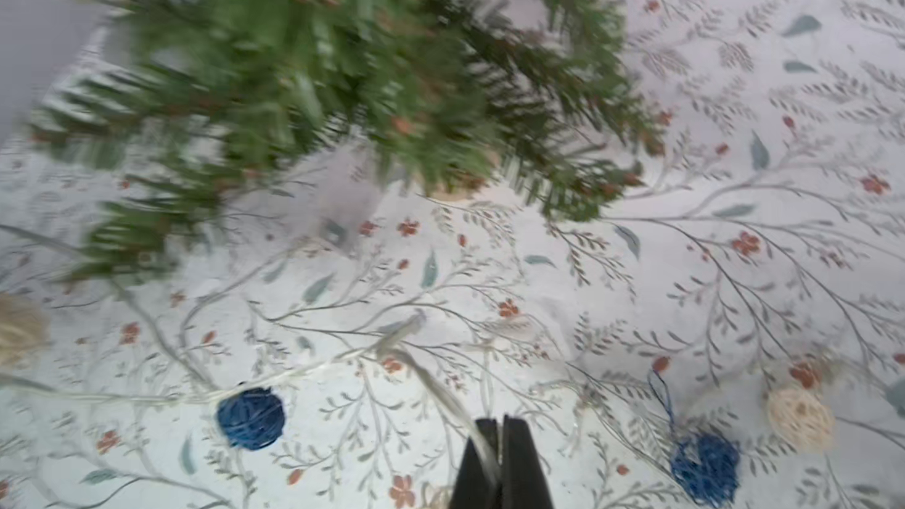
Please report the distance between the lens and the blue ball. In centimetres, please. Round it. 30 cm
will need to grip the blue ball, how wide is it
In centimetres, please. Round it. 5 cm
